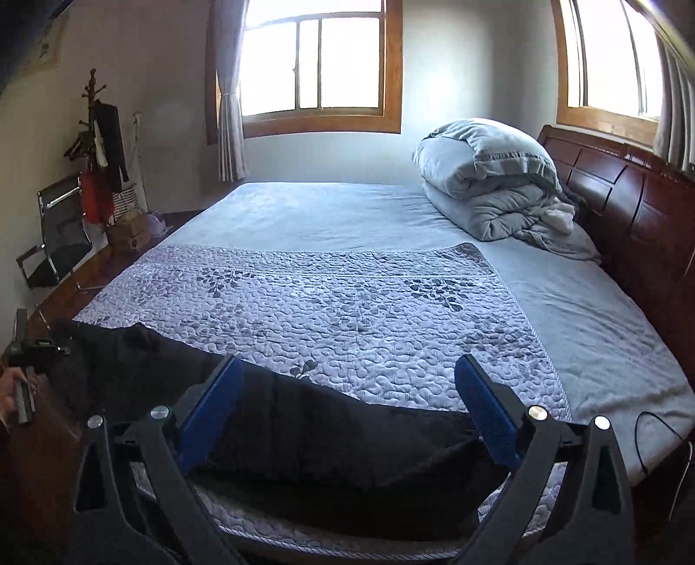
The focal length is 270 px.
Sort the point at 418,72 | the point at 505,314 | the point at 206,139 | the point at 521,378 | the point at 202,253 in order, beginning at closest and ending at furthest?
the point at 521,378
the point at 505,314
the point at 202,253
the point at 418,72
the point at 206,139

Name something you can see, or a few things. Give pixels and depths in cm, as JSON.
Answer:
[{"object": "wide bed", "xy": [565, 304], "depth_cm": 56.5}, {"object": "pebbly quilted coverlet", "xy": [348, 313], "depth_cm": 58.8}]

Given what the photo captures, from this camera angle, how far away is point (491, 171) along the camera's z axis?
2.799 feet

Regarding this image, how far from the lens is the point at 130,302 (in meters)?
0.583

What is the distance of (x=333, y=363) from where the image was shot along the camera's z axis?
0.460m

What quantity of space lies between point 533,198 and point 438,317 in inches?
31.54

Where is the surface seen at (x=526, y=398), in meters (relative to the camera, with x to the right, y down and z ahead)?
(0.306, 0.195, 0.353)

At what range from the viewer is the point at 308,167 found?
2.060 meters

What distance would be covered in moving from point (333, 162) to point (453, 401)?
81.07 inches

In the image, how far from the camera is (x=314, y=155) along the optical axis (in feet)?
6.591

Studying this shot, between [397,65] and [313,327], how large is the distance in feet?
6.992

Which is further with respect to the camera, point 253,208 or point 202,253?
point 253,208

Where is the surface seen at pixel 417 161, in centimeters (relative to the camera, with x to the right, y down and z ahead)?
(38.4, -69.8, 134.7)

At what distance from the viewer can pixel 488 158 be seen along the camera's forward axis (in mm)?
837

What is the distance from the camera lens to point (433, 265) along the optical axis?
766 millimetres

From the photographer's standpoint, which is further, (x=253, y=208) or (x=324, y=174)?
(x=324, y=174)

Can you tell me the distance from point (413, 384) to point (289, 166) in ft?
6.963

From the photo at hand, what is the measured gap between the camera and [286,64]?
1.624 m
